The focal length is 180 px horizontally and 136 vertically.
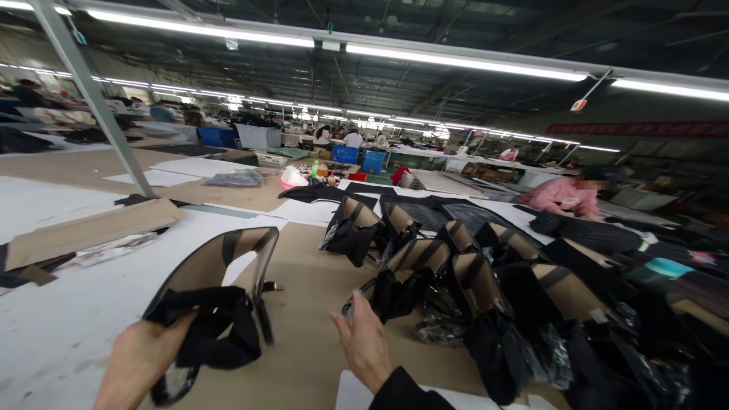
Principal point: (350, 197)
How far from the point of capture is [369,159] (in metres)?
4.30

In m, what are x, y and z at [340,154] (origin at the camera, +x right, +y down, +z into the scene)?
(-0.235, -1.311, 4.070)

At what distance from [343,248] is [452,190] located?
1.69 metres

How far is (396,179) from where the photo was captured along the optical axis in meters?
2.84

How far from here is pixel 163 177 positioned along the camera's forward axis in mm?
1231

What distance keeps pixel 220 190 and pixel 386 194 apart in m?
1.18

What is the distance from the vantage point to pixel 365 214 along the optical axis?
2.369 ft

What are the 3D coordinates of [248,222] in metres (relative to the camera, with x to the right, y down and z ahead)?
(-0.465, 0.148, 0.807)

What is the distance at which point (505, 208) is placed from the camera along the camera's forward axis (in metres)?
1.66

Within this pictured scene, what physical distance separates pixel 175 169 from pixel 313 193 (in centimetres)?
124.1

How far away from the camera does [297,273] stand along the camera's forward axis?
0.60 m

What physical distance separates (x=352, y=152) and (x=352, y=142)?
2.862 feet

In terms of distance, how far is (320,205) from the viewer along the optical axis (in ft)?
3.70

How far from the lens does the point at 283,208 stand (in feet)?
3.32

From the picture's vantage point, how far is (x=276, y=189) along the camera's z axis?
1.26 meters

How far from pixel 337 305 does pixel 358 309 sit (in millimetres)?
247

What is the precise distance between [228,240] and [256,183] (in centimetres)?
104.3

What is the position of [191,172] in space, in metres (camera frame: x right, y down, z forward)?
(-1.299, -0.275, 1.444)
